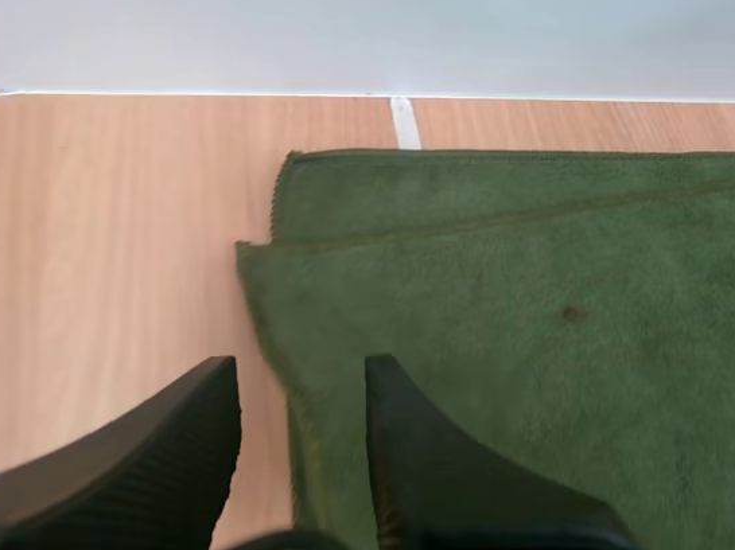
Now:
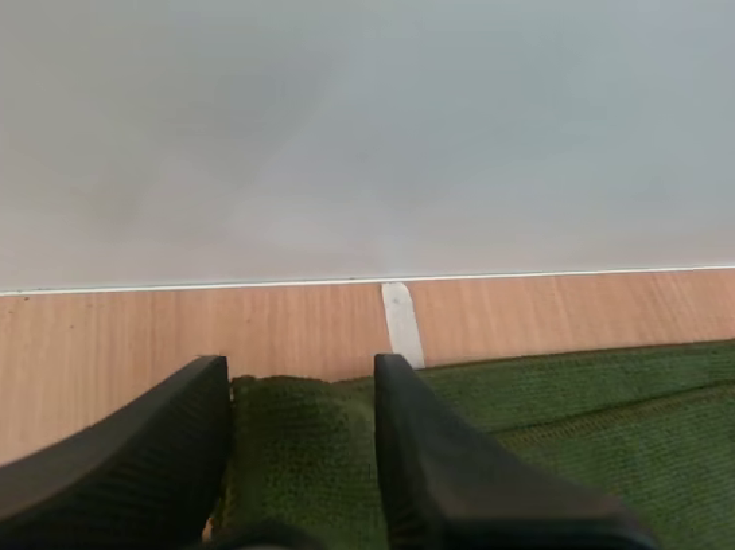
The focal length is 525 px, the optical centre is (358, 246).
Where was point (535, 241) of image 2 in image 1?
[501, 53]
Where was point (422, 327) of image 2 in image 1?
[420, 129]
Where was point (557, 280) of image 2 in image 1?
[531, 103]
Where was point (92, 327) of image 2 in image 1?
[187, 118]
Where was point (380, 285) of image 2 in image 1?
[389, 99]
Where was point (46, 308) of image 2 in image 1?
[156, 105]
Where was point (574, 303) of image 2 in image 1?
[544, 119]
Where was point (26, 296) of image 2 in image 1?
[143, 97]
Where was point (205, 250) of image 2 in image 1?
[262, 51]
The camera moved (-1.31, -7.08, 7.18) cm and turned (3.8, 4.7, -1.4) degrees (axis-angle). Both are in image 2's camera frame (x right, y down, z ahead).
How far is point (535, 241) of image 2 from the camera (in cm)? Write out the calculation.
In image 1: (501, 53)
Lens distortion: small
With the camera's turn undone = (501, 53) rotated by (-3.8, -4.7, 1.4) degrees = (457, 98)
Disparity in y = 98 - 241 = -143 px
Pixels from centre = 98 - 246 = -148 px
Depth = (focal length · move down - pixels from centre · move ahead) / disparity = (525 · (-7.08) - (-148) · 7.18) / (-143) = (-3717 - (-1062.64)) / (-143) = -2654.36 / (-143) = 18.6 cm
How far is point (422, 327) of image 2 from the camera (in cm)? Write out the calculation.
In image 1: (420, 129)
Lens distortion: small
With the camera's turn undone = (420, 129) rotated by (-3.8, -4.7, 1.4) degrees = (379, 167)
Disparity in y = 167 - 327 = -160 px
Pixels from centre = 167 - 246 = -79 px
Depth = (focal length · move down - pixels from centre · move ahead) / disparity = (525 · (-7.08) - (-79) · 7.18) / (-160) = (-3717 - (-567.22)) / (-160) = -3149.78 / (-160) = 19.7 cm
